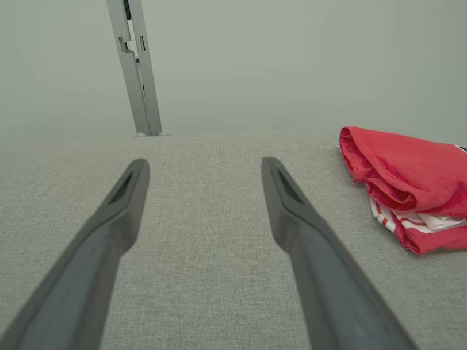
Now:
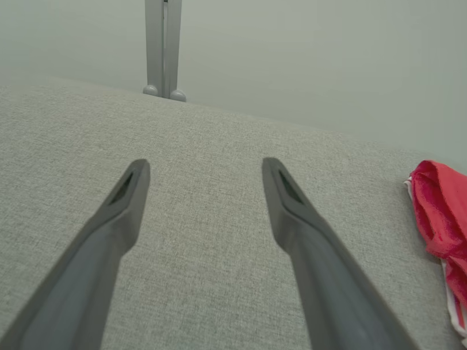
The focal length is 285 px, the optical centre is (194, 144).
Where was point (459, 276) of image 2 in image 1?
[373, 188]
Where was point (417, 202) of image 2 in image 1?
[344, 155]
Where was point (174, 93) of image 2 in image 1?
[161, 134]
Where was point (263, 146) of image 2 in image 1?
[236, 148]
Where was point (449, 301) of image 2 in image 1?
[372, 205]
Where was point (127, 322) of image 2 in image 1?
[173, 257]
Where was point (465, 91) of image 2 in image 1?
[386, 76]
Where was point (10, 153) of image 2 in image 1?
[61, 192]
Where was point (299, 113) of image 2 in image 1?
[267, 125]
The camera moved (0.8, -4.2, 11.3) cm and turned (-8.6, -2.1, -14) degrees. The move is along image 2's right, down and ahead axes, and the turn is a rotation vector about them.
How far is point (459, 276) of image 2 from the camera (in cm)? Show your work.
In image 1: (373, 188)
Lens distortion: too large to triangulate
Depth: about 18.7 cm
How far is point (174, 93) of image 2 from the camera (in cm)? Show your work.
In image 1: (161, 134)
Lens distortion: small
With the camera's turn undone = (161, 134) rotated by (8.6, 2.1, 14) degrees = (180, 85)
Disparity in y = 85 - 93 = -8 px, too small to triangulate
Depth: about 70.0 cm
